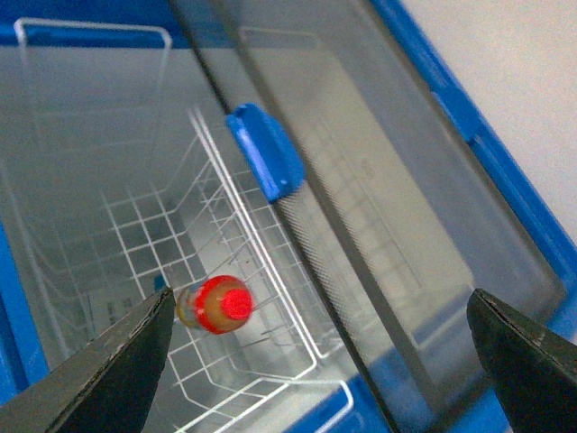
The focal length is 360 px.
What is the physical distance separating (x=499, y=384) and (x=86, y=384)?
9.2 centimetres

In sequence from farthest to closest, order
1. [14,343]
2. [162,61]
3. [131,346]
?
1. [162,61]
2. [14,343]
3. [131,346]

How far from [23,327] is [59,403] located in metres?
0.228

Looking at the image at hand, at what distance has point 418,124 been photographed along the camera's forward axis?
0.477 meters

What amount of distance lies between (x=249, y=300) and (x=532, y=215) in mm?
401

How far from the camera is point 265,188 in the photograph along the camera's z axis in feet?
0.879

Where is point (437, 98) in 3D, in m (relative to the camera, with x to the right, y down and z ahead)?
(0.215, -0.176, 0.516)

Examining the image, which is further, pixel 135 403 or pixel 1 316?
pixel 1 316

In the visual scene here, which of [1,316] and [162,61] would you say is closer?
[1,316]

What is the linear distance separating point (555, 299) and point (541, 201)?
0.129m

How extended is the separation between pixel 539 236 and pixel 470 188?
4.69 inches

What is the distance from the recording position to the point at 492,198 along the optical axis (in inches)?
19.17

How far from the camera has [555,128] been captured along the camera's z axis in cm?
45.5

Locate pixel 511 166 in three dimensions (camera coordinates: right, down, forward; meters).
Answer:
(0.309, -0.076, 0.494)

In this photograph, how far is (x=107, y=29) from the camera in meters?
0.406

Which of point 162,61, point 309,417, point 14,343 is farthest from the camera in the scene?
point 162,61

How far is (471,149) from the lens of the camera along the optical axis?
1.677 ft

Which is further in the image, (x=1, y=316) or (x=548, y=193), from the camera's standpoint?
(x=548, y=193)

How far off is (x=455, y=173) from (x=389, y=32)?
24.3 cm

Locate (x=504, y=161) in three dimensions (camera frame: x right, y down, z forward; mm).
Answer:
(301, -84, 498)

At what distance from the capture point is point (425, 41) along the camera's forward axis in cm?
52.2

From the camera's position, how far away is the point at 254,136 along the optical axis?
27.0cm

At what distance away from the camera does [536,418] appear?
7.7cm
